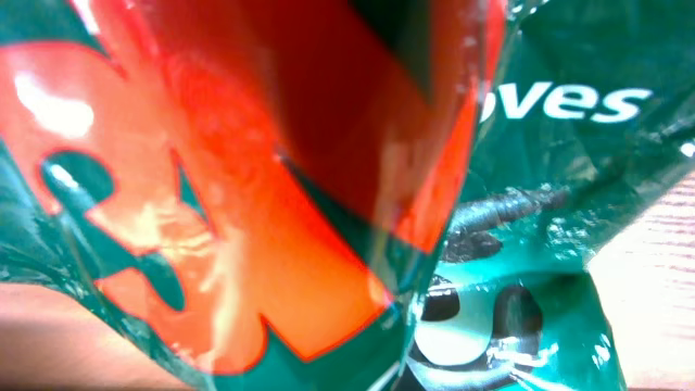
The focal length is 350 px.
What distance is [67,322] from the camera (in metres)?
0.218

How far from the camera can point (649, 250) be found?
0.181 metres

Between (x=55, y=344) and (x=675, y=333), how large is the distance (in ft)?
1.341

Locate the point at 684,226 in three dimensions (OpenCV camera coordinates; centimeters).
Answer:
(16.7, 1.6, 17.1)

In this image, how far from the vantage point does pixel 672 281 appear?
19.6 cm

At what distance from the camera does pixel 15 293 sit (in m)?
0.201

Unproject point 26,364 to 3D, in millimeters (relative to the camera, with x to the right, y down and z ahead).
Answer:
(-224, 120, 247)

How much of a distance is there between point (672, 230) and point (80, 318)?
1.094 feet

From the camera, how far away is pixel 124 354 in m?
0.240

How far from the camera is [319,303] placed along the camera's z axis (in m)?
0.067

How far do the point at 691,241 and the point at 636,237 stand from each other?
29 millimetres

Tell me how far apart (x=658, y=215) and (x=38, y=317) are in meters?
0.348

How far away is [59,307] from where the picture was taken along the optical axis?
0.686ft

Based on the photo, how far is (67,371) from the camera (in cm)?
25.4

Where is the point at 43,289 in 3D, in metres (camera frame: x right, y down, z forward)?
(-0.171, 0.054, 0.199)

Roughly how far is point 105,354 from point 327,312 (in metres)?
0.252

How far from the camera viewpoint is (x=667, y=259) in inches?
7.29

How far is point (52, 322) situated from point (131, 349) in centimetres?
4.9
